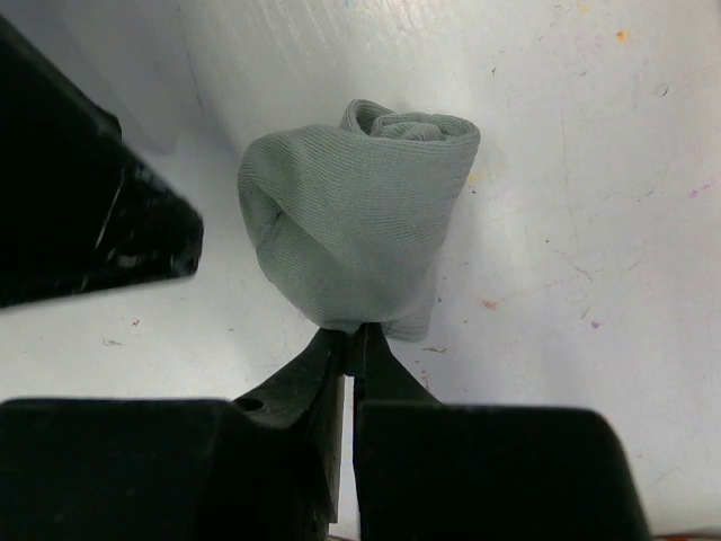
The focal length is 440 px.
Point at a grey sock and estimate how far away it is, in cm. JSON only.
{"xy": [346, 205], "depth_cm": 10.5}
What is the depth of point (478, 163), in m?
0.145
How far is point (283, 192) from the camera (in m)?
0.110
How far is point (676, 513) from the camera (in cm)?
20.5
